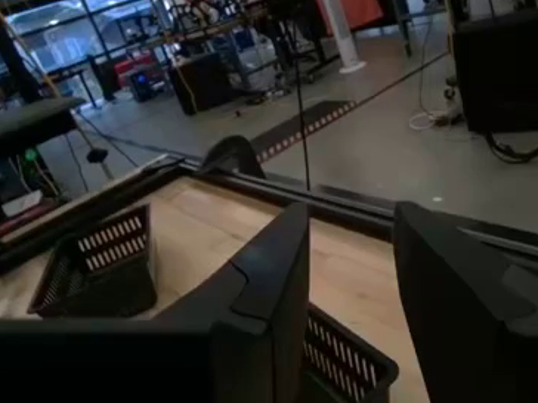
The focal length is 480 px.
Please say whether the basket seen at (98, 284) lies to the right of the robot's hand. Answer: no
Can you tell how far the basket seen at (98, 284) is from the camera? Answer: 43.4 centimetres
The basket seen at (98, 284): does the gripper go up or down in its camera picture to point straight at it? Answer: down
